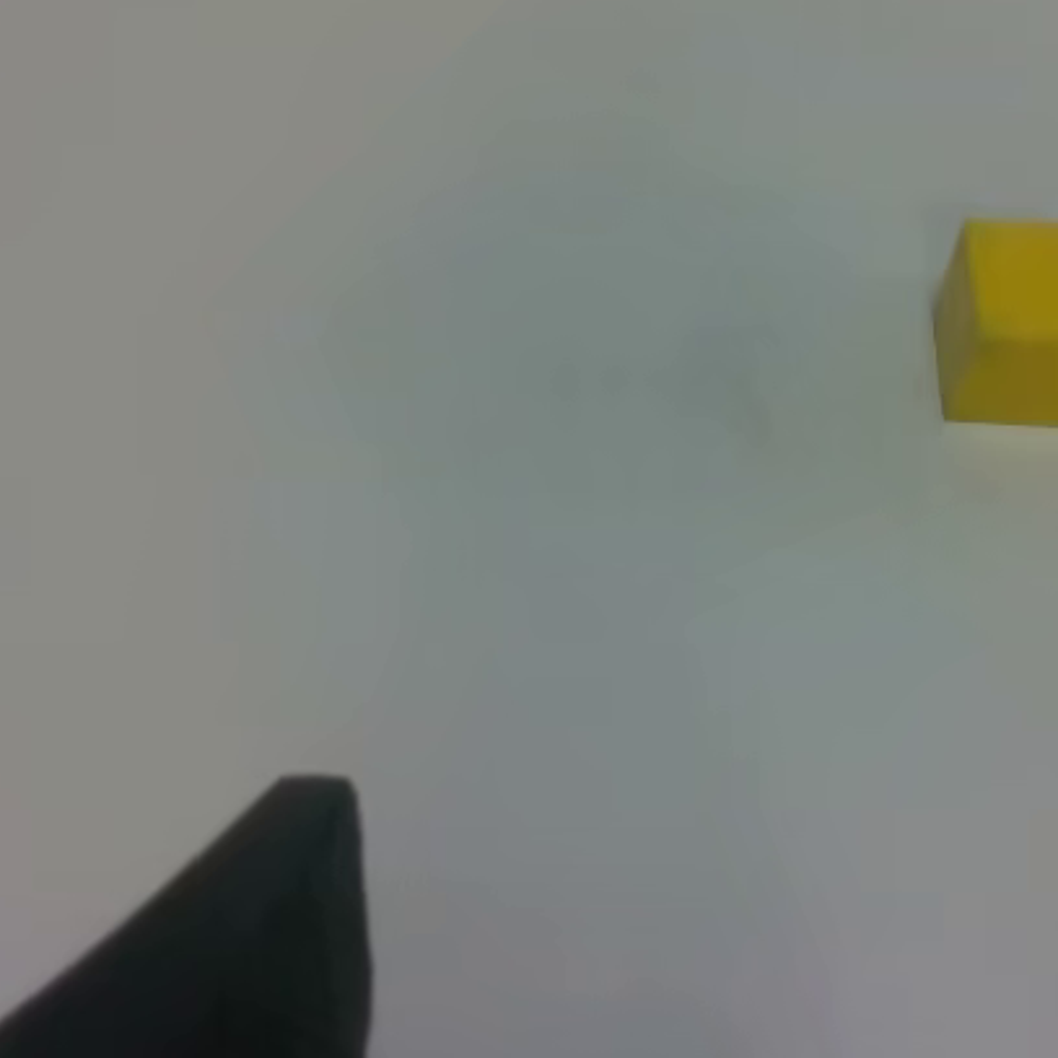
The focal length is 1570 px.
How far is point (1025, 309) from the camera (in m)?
0.394
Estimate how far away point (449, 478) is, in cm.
39.4
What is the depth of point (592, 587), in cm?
38.0
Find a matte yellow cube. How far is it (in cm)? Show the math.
Position in the image: (1033, 322)
Opposite edges: (1030, 221), (1030, 426)
Size in the image = 426 − 221 = 205 px
Real size ≈ 5.4 cm
Depth = focal length × real size ÷ size in the image = 1570 × 5.4 ÷ 205 = 41.4 cm
